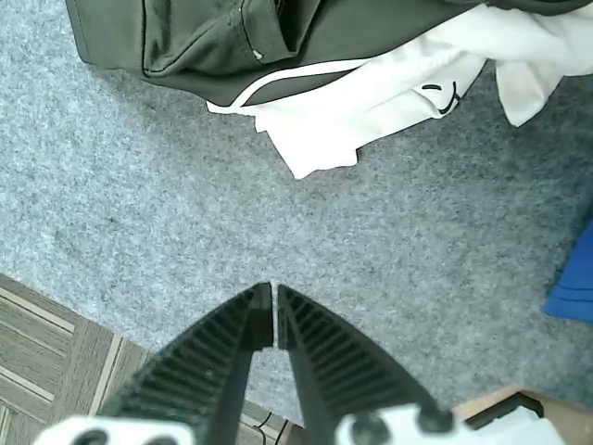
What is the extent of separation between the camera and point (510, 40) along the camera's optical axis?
18.1 centimetres

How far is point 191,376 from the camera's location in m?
0.09

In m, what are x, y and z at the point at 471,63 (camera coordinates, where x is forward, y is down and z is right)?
(0.206, -0.079, 0.087)

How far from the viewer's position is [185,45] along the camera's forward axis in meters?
0.20

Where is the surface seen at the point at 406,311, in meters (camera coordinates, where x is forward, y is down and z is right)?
(0.253, 0.053, 0.067)

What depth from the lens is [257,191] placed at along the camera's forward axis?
0.857 feet

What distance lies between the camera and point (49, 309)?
114.4 cm

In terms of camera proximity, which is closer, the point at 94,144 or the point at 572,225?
the point at 572,225

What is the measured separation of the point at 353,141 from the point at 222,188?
0.291 ft

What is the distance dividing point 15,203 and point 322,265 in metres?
0.23

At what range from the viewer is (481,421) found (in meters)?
0.26

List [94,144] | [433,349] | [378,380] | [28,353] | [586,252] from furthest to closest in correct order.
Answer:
[28,353] > [94,144] > [433,349] > [586,252] > [378,380]

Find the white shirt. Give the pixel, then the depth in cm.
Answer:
(371,93), 20.5 cm

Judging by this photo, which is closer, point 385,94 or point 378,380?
point 378,380

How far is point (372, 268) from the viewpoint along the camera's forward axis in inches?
9.96

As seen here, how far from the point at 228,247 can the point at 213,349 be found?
0.572ft

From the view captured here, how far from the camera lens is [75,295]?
302 mm

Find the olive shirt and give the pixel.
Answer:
(279, 31)

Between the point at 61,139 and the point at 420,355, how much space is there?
27.3 cm
